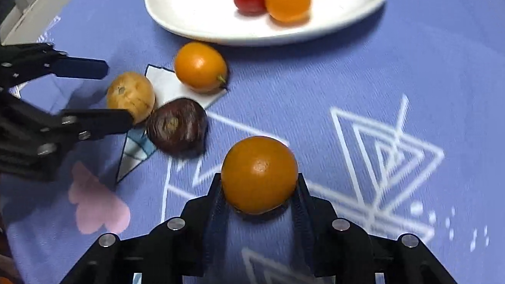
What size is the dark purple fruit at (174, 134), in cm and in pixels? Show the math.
True size ≈ 3.9 cm
Endpoints: (171, 156), (180, 97)
Size in pixels = √((180 − 171)² + (156 − 97)²) = 60 px
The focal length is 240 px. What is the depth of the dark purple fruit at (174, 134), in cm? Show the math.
Depth = focal length × true size / size in pixels = 240 × 3.9 / 60 = 15.6 cm
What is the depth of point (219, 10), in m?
0.206
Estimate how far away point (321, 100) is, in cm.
15.5
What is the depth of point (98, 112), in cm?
11.9
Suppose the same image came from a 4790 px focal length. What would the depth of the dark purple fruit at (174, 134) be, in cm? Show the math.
Depth = focal length × true size / size in pixels = 4790 × 3.9 / 60 = 311.4 cm
